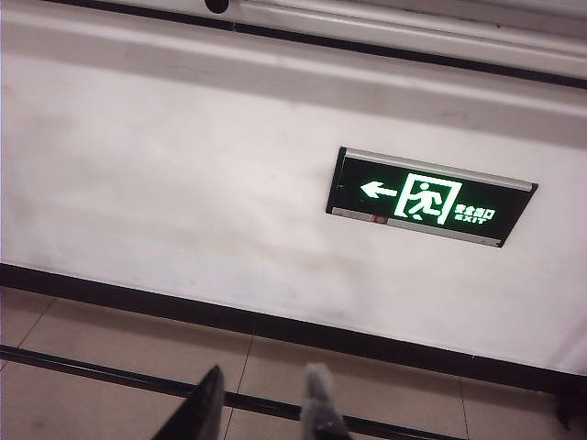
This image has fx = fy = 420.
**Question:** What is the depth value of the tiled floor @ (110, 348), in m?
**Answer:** 1.114 m

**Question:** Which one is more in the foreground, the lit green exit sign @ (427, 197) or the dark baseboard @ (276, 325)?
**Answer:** the lit green exit sign

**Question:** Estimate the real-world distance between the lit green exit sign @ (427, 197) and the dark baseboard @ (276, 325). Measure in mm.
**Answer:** 573 mm

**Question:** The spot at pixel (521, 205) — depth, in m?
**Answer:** 0.800 m

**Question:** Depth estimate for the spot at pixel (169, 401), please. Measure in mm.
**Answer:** 1034 mm

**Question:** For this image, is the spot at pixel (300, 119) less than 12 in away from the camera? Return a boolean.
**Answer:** false

